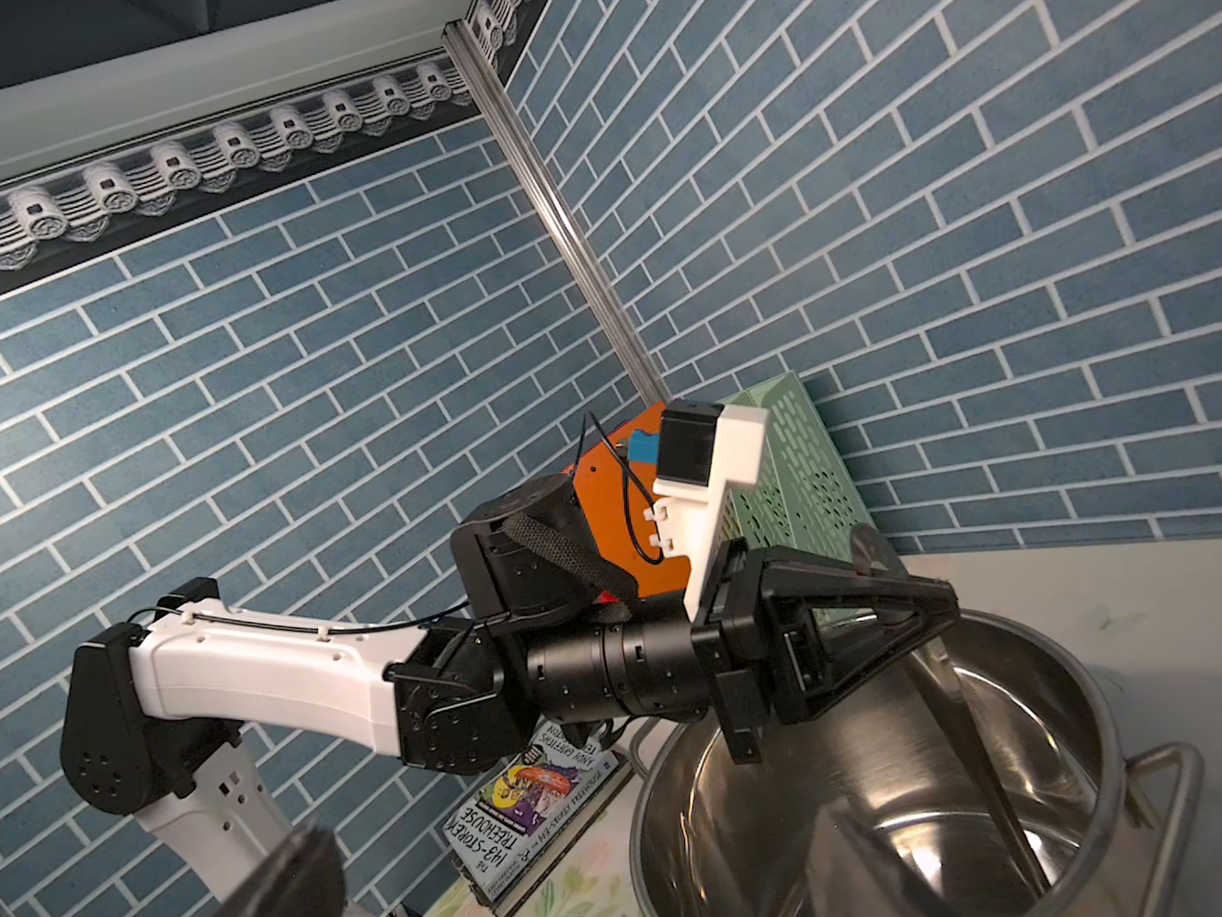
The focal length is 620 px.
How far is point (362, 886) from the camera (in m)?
0.777
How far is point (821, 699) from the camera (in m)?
0.293
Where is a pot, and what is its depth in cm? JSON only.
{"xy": [725, 820], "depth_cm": 44.5}
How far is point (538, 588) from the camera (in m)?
0.331
